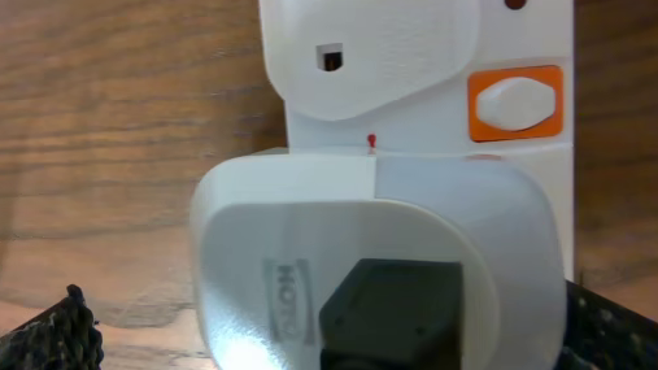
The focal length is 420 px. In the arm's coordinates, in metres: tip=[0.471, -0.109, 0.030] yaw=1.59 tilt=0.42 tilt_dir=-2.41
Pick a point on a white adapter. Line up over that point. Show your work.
White adapter: pixel (418, 20)
Spot straight below the gripper: (288, 320)
Gap right in the picture ≈ 0.025 m
Gap up in the picture ≈ 0.067 m
Picture right, in the arm's axes = (cos(yaw), sin(yaw)) = (cos(1.59), sin(1.59)) = (-0.019, 1.000)
Picture up, in the arm's axes = (-sin(yaw), cos(yaw)) = (-1.000, -0.019)
Move = gap right × picture right + gap up × picture up = 0.025 × (-0.019, 1.000) + 0.067 × (-1.000, -0.019) = (-0.067, 0.024) m
New position = tip + move = (0.471, -0.109) + (-0.067, 0.024) = (0.404, -0.085) m
Distance to move = √((-0.067)² + 0.024²) = 0.071 m
Lined up before moving (within 0.02 m)? 0.071 ≥ 0.02, so no
